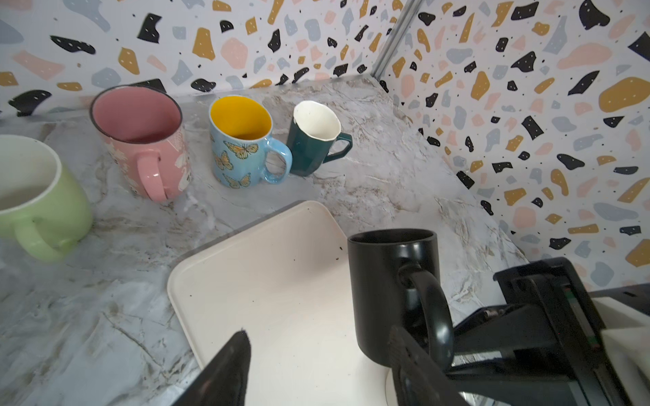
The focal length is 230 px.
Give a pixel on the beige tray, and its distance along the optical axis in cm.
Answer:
(274, 281), 34.1 cm

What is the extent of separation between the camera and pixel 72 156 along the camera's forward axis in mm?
326

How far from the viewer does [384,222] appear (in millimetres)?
481

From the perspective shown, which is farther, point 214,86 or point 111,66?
point 214,86

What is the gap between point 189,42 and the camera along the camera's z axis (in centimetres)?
41.3

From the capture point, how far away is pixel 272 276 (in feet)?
1.128

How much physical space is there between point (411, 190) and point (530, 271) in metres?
0.417

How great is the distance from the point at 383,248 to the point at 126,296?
31.3 centimetres

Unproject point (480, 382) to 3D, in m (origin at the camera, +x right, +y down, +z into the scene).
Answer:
(0.094, 0.101, 0.135)

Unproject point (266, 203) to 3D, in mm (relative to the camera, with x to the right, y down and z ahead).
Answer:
(-103, 3, 402)

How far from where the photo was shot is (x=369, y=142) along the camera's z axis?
0.592 meters

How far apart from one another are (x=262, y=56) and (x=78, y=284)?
19.43 inches

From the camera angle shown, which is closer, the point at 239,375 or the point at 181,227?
the point at 239,375

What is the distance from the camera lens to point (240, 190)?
15.60 inches

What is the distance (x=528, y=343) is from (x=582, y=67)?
655mm

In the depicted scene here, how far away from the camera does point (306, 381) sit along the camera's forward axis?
0.295 metres

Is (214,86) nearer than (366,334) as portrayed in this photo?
No

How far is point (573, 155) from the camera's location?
54.8 cm

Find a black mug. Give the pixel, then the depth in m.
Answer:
(385, 281), 0.176 m
